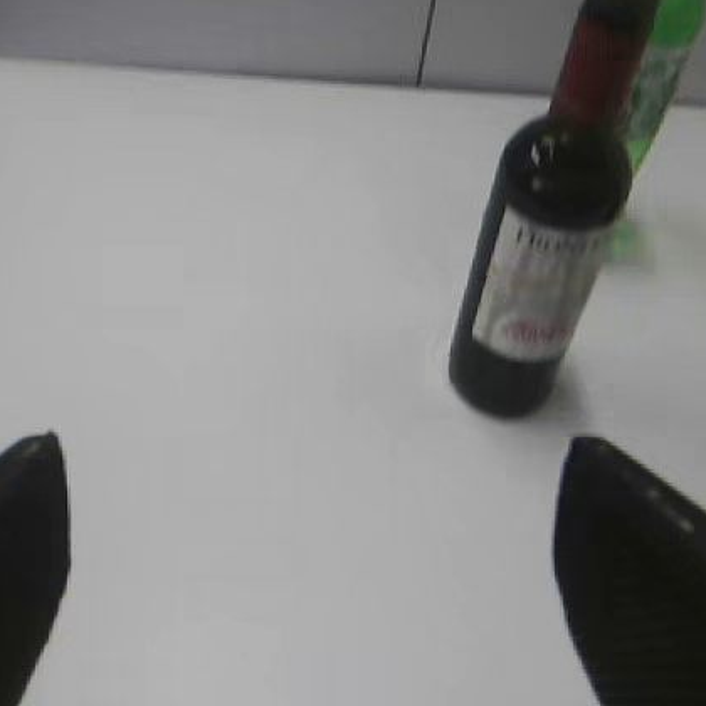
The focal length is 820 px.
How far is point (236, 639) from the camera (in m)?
0.37
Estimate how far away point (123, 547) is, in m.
0.40
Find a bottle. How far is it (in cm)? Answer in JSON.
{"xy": [562, 185], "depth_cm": 36.2}
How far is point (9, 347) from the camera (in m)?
0.49
